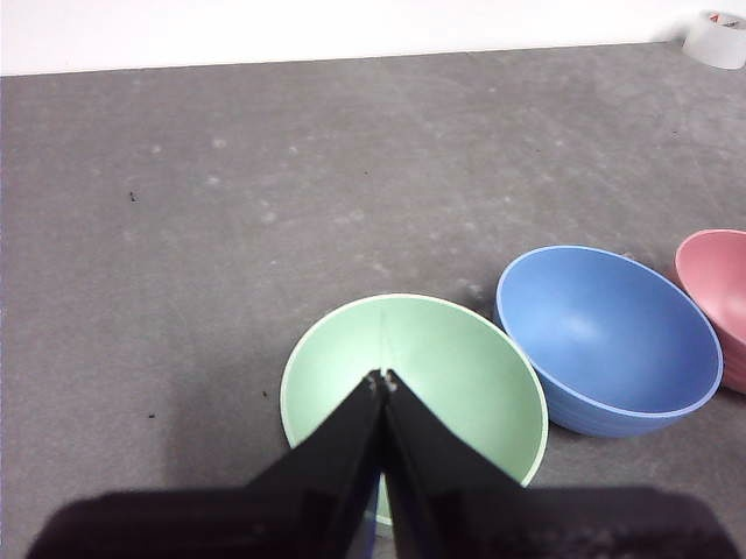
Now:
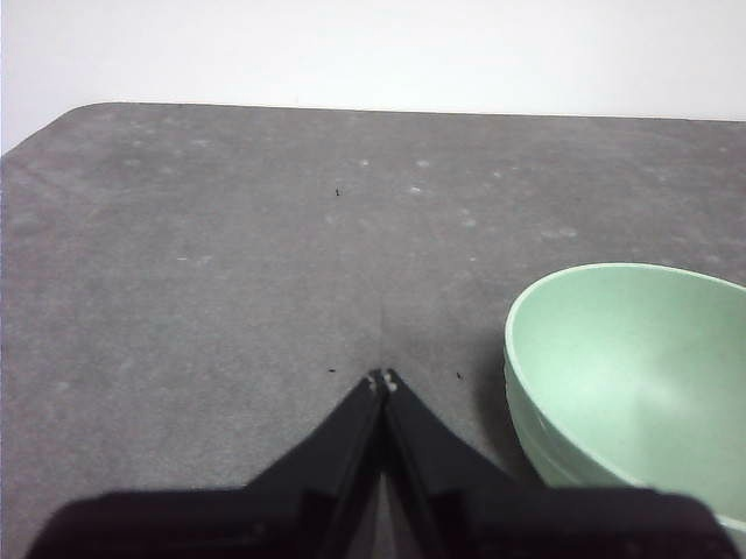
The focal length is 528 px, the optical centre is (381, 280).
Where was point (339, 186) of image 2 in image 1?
[133, 188]
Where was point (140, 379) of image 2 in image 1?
out of view
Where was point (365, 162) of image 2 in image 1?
[157, 148]
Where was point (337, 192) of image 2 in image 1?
[131, 196]
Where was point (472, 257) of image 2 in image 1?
[273, 260]
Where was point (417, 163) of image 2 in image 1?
[213, 143]
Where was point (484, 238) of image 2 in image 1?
[283, 234]
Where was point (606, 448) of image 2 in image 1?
hidden
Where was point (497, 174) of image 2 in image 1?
[293, 148]
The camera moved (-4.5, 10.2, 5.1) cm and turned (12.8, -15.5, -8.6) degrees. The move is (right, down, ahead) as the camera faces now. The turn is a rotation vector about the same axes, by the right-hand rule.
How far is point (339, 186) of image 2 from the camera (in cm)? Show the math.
Match in image 1: (133, 188)
Lens distortion: small
With the camera's turn undone = (133, 188) rotated by (-12.8, 15.5, 8.6) degrees = (300, 287)
Parallax in y = 287 - 186 = 101 px
Pixels from centre = 287 - 280 = 7 px
Depth = (focal length · move down - pixels from centre · move ahead) / parallax = (528 · 10.2 - 7 · 5.1) / 101 = (5385.6 - 35.7) / 101 = 5349.9 / 101 = 53.0 cm
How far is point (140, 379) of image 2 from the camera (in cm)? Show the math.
Match in image 1: out of view, so can't triangulate
Depth ≈ 29.5 cm
